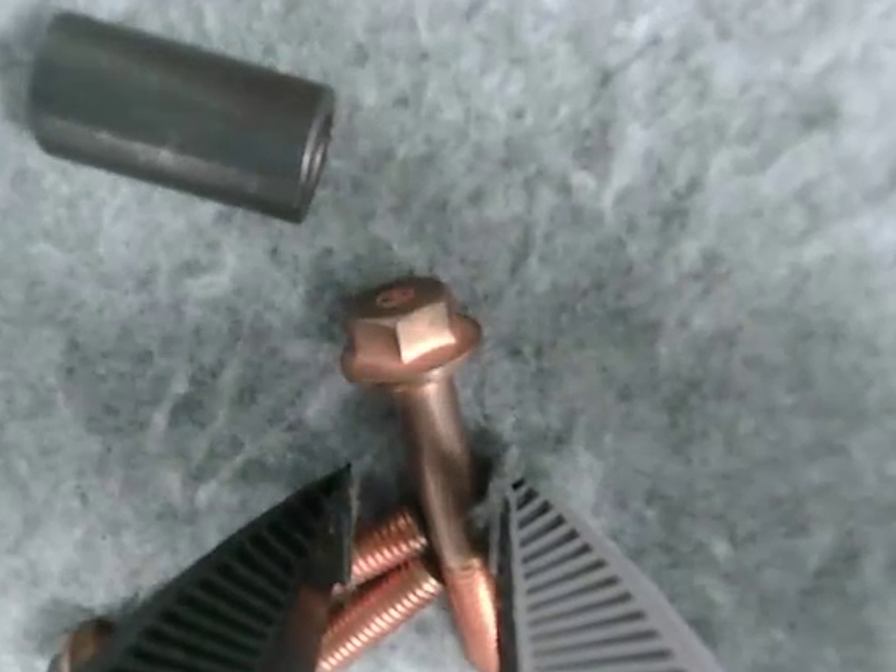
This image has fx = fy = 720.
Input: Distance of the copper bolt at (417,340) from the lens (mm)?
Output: about 95 mm
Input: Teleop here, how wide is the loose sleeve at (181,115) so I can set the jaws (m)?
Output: about 0.016 m
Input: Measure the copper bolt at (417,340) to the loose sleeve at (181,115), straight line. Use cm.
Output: about 3.9 cm
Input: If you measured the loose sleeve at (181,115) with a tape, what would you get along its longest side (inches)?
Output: about 1.3 in
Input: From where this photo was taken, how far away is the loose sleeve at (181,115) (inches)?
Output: about 3.2 in
